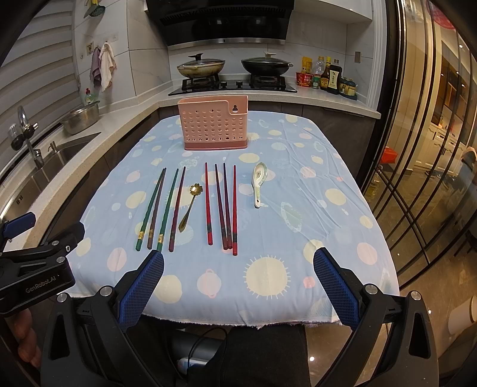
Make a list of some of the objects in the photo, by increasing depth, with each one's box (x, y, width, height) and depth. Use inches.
1. gold spoon: [178, 183, 25, 49]; 15.0 in
2. white ceramic spoon: [252, 162, 15, 46]; 16.0 in
3. pink plastic basket: [178, 95, 70, 55]; 17.9 in
4. black wok with lid: [241, 53, 52, 24]; 34.1 in
5. stainless steel pot: [177, 53, 48, 26]; 34.5 in
6. dark sauce bottle: [327, 59, 15, 36]; 35.1 in
7. black gas stove: [168, 75, 129, 21]; 39.0 in

